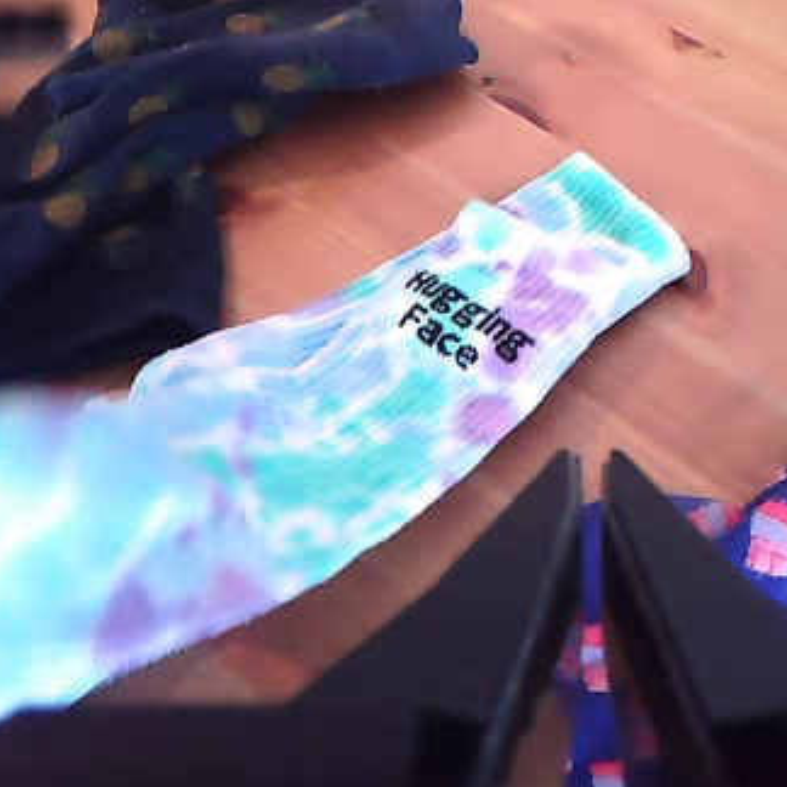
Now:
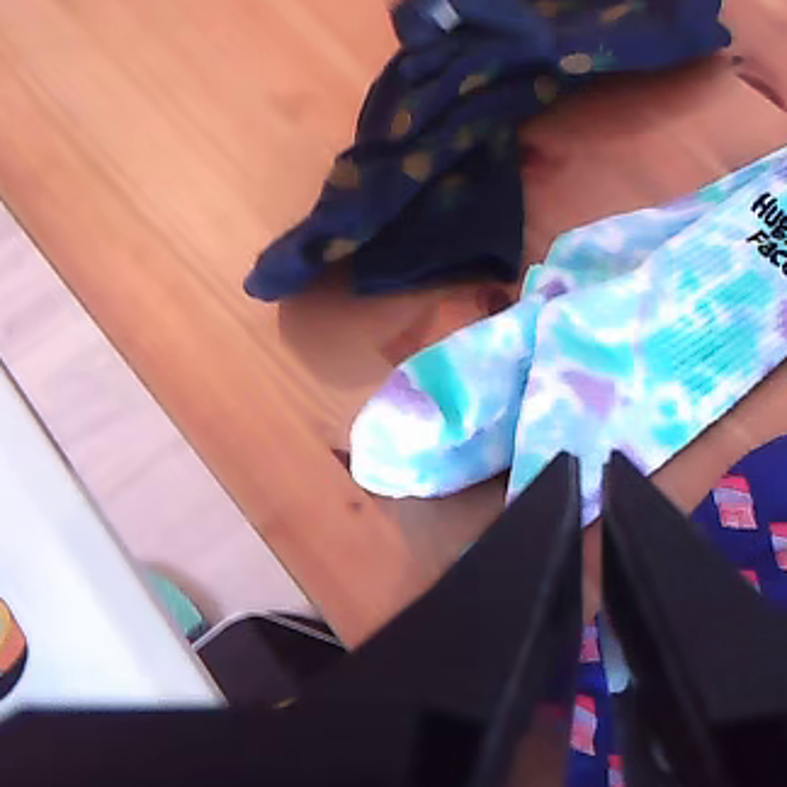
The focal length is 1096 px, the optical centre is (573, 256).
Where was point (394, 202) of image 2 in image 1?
[28, 260]
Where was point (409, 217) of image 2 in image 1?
[57, 278]
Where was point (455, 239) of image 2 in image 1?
[123, 301]
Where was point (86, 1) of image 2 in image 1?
out of view
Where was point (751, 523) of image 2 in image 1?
hidden
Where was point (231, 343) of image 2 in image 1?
out of view
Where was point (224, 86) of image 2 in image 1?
out of view
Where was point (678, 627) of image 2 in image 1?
on the gripper
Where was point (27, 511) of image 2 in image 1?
out of view
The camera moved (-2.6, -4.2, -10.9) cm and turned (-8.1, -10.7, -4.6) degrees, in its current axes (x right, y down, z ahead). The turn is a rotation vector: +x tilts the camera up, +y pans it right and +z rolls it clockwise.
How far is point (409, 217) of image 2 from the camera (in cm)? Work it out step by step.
In image 1: (57, 278)
Lens distortion: small
With the camera's turn undone = (57, 278) rotated by (8.1, 10.7, 4.6) degrees = (292, 94)
Parallax in y = 94 - 217 = -123 px
Pixels from centre = 94 - 256 = -162 px
Depth = (focal length * move down - pixels from centre * move ahead) / parallax = (1096 * (-4.2) - (-162) * (-10.9)) / (-123) = (-4603.2 - 1765.8) / (-123) = -6369 / (-123) = 51.8 cm
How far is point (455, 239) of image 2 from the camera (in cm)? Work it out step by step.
In image 1: (123, 301)
Lens distortion: small
With the camera's turn undone = (123, 301) rotated by (8.1, 10.7, 4.6) degrees = (350, 121)
Parallax in y = 121 - 239 = -118 px
Pixels from centre = 121 - 256 = -135 px
Depth = (focal length * move down - pixels from centre * move ahead) / parallax = (1096 * (-4.2) - (-135) * (-10.9)) / (-118) = (-4603.2 - 1471.5) / (-118) = -6074.7 / (-118) = 51.5 cm
